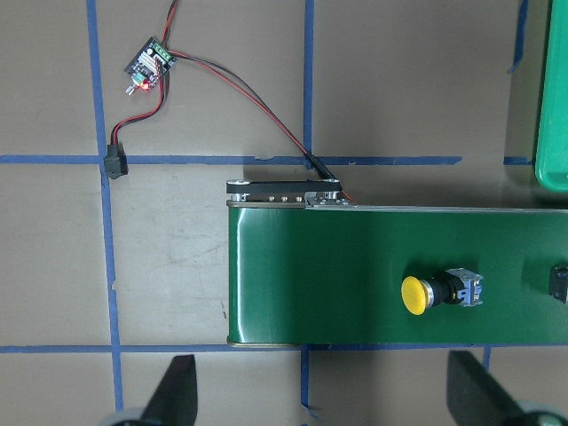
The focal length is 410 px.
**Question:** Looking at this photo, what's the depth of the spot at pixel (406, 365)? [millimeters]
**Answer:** 536 mm.

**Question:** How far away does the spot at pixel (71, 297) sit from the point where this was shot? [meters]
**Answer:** 0.51 m.

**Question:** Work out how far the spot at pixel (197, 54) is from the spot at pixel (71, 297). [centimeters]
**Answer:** 33 cm.

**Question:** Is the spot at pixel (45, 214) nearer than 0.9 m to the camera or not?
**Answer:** Yes.

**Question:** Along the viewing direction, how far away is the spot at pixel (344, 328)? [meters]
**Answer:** 0.44 m.

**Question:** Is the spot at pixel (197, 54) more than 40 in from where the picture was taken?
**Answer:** No.

